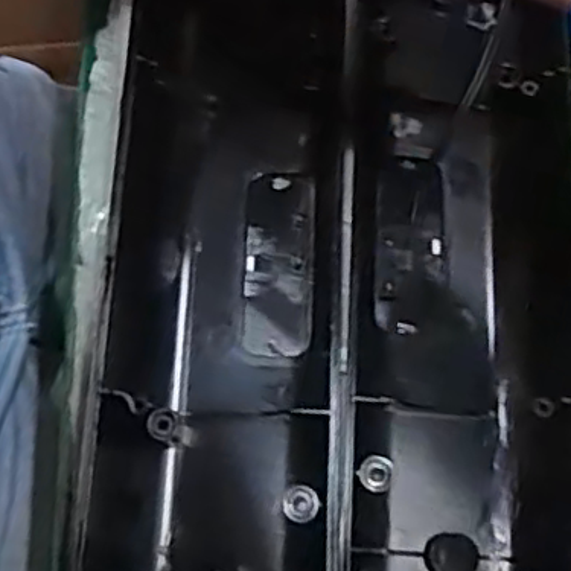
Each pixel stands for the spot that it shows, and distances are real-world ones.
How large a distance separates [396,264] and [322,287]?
25 millimetres

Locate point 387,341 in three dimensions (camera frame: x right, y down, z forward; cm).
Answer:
(3.2, 1.7, 27.5)

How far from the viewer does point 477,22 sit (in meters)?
0.315

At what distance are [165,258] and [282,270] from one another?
0.123ft

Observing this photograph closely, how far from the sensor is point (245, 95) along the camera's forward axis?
29.5 centimetres

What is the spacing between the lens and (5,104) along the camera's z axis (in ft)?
1.669

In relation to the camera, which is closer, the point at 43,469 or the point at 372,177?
the point at 372,177

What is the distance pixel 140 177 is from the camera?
11.30 inches

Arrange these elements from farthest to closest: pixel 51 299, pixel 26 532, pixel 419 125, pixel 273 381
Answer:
pixel 51 299 > pixel 26 532 > pixel 419 125 > pixel 273 381

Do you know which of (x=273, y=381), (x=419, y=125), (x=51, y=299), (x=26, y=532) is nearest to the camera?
(x=273, y=381)

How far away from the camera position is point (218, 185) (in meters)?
0.290

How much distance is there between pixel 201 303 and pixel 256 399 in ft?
0.118

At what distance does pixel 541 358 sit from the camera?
30.0 centimetres

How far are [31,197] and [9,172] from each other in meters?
0.018

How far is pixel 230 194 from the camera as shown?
11.42 inches

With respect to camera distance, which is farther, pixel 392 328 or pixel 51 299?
pixel 51 299

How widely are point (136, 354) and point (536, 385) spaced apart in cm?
13.2

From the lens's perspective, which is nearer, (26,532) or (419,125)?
(419,125)

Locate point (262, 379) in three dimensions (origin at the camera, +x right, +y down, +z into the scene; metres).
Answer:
(-0.007, 0.029, 0.273)

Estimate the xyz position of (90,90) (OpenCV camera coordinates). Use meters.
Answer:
(-0.068, -0.068, 0.311)

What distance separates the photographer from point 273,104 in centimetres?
29.6

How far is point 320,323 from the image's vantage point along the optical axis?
0.915ft
